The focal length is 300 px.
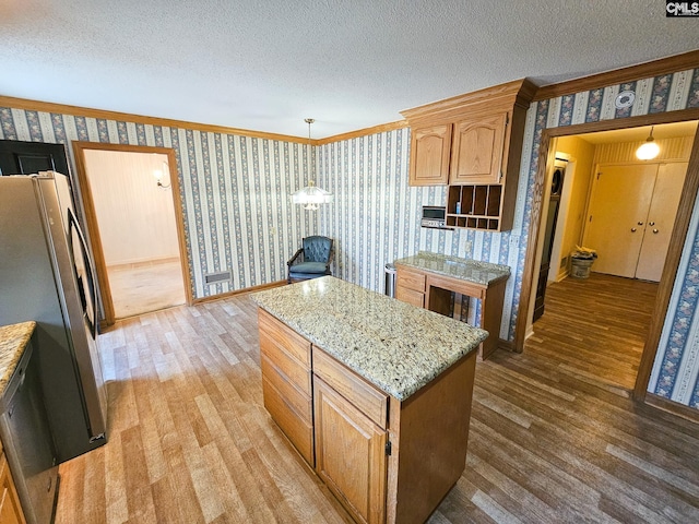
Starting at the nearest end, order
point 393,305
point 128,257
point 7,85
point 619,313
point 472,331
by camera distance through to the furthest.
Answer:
1. point 472,331
2. point 393,305
3. point 7,85
4. point 619,313
5. point 128,257

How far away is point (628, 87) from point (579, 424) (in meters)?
2.53

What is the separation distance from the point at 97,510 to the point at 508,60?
145 inches

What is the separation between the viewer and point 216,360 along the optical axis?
3.02 meters

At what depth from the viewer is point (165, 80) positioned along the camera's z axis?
8.12 ft

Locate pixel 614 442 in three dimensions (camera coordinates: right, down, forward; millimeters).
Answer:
(1774, 1210, 2018)

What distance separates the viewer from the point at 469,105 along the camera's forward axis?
112 inches

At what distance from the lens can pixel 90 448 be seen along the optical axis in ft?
6.51

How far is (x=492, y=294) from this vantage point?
2.90 metres

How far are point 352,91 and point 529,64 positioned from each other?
4.57 ft

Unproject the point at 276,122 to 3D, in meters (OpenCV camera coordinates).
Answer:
(-0.97, -1.86, 4.02)

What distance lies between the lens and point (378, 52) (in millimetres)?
1993

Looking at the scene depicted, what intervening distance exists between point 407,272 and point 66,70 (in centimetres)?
341

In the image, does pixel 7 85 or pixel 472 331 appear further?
pixel 7 85

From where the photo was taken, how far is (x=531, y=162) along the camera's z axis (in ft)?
9.28

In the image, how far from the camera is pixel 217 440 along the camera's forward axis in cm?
206

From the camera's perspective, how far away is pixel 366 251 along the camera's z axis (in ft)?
15.6

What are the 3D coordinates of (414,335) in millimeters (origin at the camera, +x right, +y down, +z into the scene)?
(327, 371, 1518)

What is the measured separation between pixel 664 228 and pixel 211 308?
7.60 m

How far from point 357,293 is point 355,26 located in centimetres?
161

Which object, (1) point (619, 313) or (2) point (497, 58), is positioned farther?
(1) point (619, 313)

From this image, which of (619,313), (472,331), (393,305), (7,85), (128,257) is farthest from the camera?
(128,257)

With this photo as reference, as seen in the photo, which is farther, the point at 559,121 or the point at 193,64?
the point at 559,121
